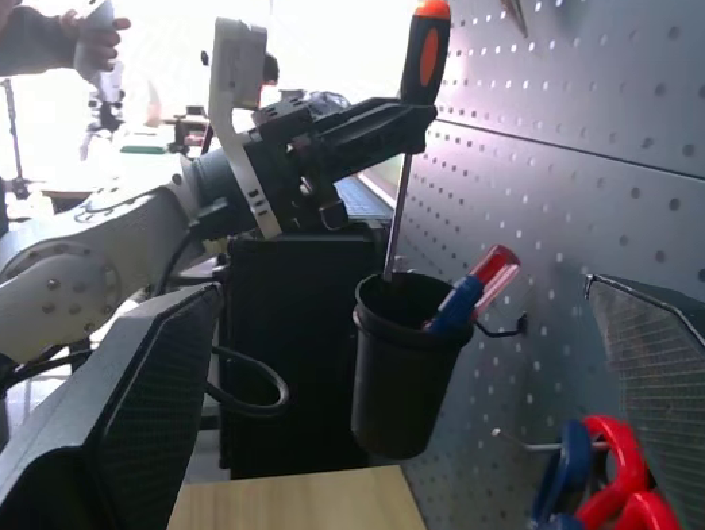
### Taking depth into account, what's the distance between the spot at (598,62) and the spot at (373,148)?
14.1 cm

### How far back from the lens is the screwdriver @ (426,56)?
27.3 cm

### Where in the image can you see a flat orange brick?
This photo doesn't show any flat orange brick.

